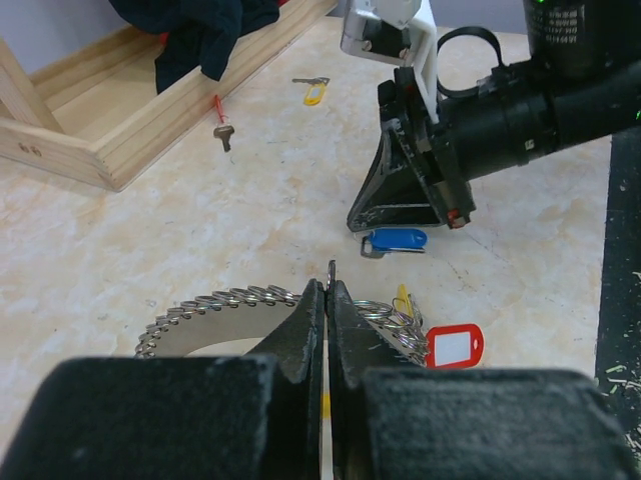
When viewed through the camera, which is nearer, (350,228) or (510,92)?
(510,92)

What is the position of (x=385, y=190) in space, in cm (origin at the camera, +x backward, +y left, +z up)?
(-28.5, -4.3, 3.7)

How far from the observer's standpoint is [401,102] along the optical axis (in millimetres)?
230

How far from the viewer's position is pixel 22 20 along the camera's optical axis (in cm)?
50.8

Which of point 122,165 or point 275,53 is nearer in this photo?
point 122,165

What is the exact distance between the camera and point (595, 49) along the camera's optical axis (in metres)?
0.183

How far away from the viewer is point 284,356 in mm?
80

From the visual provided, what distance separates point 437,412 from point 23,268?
0.426 m

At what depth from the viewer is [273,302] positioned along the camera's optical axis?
7.18 inches

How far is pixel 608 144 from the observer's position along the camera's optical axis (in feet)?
1.293

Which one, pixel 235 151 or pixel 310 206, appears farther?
pixel 235 151

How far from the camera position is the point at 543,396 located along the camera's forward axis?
32 mm

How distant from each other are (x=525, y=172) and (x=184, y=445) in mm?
411

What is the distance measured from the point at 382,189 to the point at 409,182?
2.0 cm

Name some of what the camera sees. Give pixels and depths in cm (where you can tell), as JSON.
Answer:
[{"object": "blue key", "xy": [396, 241], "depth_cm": 32.0}, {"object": "keyring", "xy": [228, 296]}]

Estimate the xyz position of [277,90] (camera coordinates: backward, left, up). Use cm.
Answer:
(-52.9, 6.5, 20.4)

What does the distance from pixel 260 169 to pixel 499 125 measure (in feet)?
0.831

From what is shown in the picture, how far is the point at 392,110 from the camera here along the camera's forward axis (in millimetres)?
233
